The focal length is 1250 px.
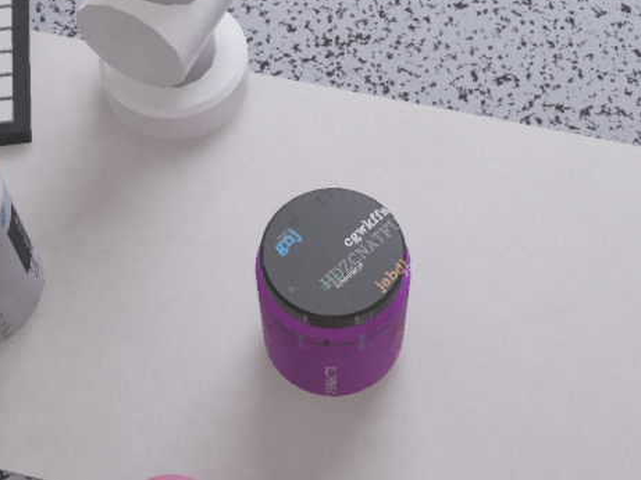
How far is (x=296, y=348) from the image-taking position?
685 millimetres

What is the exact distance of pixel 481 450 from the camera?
73.0 cm

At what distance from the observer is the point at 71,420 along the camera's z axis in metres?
0.741

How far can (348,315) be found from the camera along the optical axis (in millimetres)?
646

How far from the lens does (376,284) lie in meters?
0.653

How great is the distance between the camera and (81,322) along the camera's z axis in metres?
0.768

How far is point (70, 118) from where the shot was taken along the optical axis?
83.4cm
